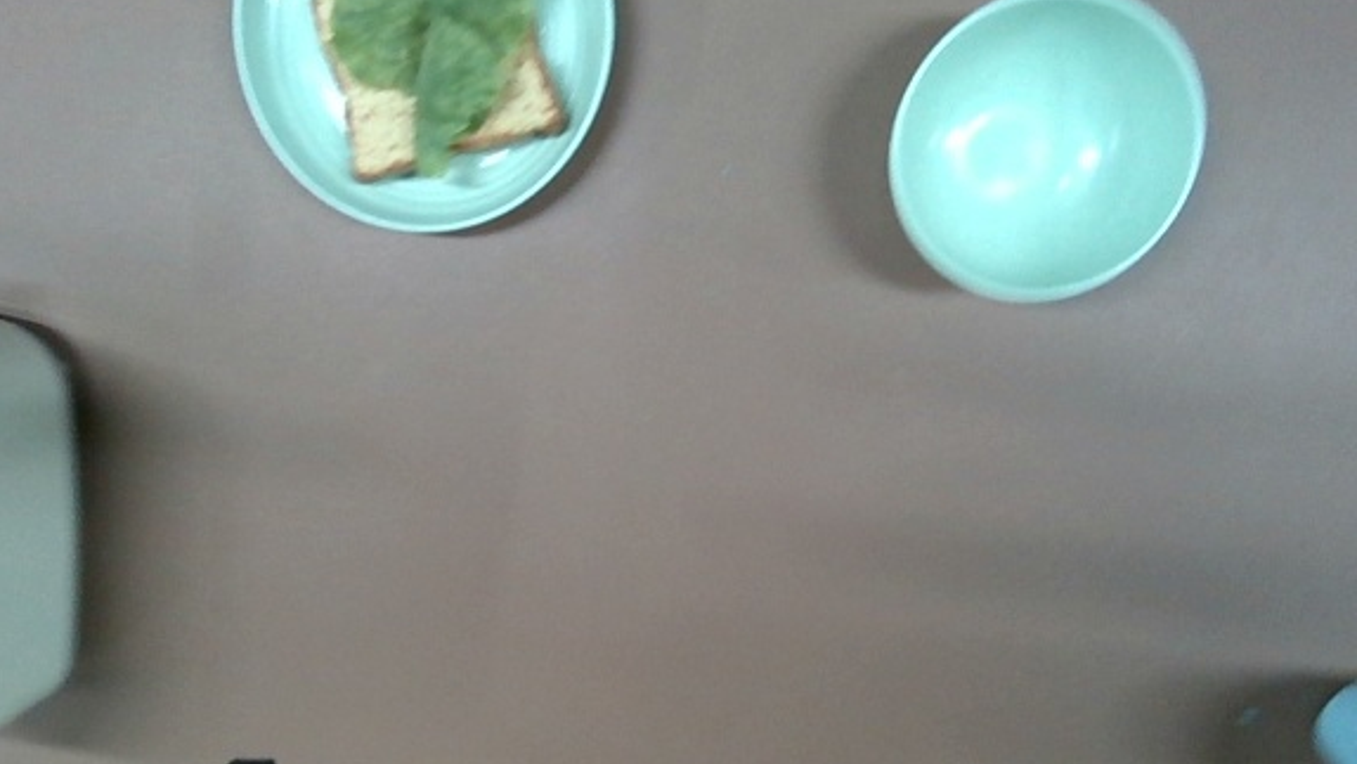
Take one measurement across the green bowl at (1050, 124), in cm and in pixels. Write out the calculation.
True size ≈ 13.4 cm
Opposite edges: (892, 143), (1202, 143)
Apparent size = 1202 - 892 = 310 px
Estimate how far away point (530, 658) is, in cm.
56.2
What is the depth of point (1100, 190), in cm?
44.4
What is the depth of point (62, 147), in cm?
52.4
